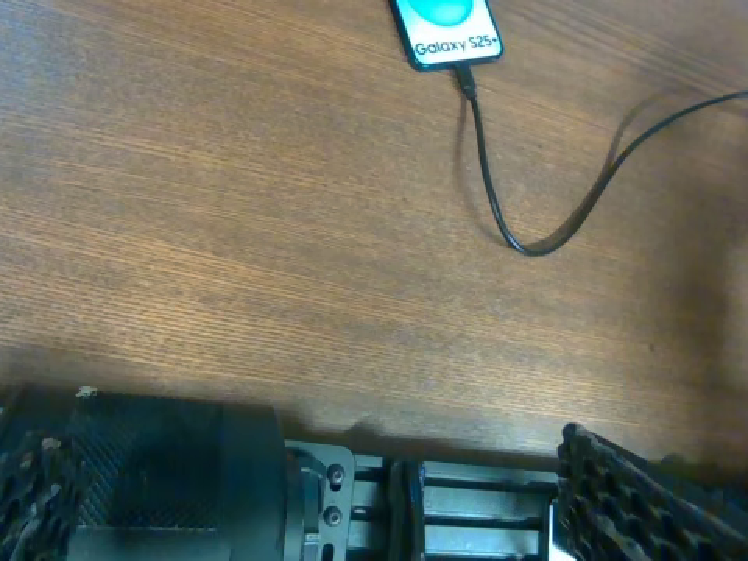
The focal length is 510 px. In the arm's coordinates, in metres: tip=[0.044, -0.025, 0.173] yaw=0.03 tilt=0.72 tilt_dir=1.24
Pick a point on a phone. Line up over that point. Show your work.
Phone: pixel (451, 36)
Going straight down, the gripper lands at: (219, 411)
Gap right in the picture ≈ 0.147 m
Gap up in the picture ≈ 0.255 m
Picture right, in the arm's axes = (cos(yaw), sin(yaw)) = (cos(0.03), sin(0.03)) = (1.000, 0.030)
Picture up, in the arm's axes = (-sin(yaw), cos(yaw)) = (-0.030, 1.000)
Move = gap right · picture right + gap up · picture up = 0.147 · (1.000, 0.030) + 0.255 · (-0.030, 1.000) = (0.139, 0.259) m
New position = tip + move = (0.044, -0.025) + (0.139, 0.259) = (0.183, 0.234) m
Length of the move = √(0.139² + 0.259²) = 0.294 m
Lined up already (within 0.02 m)? 0.294 ≥ 0.02, so no
